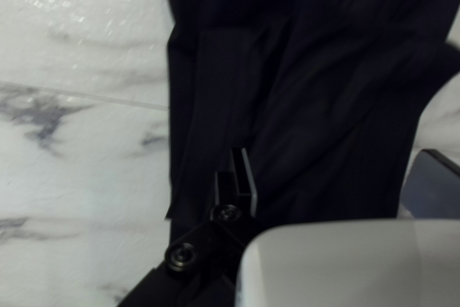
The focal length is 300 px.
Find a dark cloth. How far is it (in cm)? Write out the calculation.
Pixel: (307, 77)
Opposite edges: (170, 120), (418, 120)
Apparent span = 418 - 170 = 248 px
Actual span ~ 18.6 cm
Distance = focal length * actual span / apparent span = 300 * 18.6 / 248 = 22.5 cm
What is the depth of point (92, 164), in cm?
25.2
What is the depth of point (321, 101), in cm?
21.5
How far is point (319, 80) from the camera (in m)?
0.212
